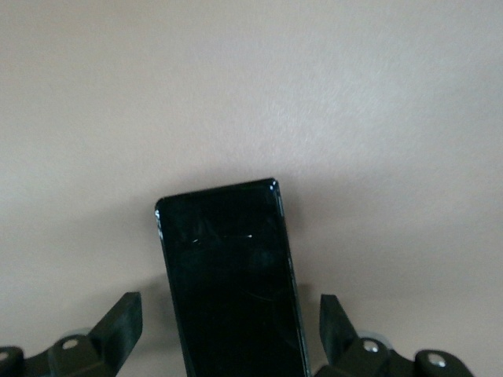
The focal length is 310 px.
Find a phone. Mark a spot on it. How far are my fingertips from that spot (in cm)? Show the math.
Where the fingertips would meet: pixel (233, 300), depth ≈ 16.4 cm
Phone: pixel (224, 239), depth ≈ 16.1 cm
Ahead = object depth - fingertip depth = 16.1 - 16.4 = -0.3 cm
Right of the fingertips ≈ -0.5 cm
Down from the fingertips ≈ -3.3 cm
Distance = √(ahead² + right² + down²) = √((-0.3)² + (-0.5)² + (-3.3)²) = 3.4 cm
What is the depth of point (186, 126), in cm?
17.9
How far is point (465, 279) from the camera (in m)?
0.17
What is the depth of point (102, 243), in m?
0.19
